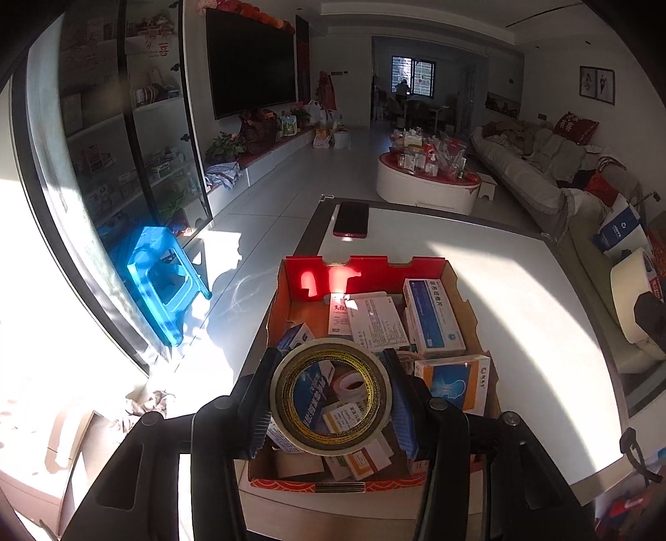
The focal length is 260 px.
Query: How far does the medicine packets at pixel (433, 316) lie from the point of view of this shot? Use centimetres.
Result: 31
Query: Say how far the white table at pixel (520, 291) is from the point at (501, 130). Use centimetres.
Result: 358
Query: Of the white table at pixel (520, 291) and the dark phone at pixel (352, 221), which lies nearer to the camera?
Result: white table
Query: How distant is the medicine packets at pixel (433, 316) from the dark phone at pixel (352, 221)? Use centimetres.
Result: 28
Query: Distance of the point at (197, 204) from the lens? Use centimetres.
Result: 149
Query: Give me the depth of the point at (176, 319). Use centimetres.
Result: 96
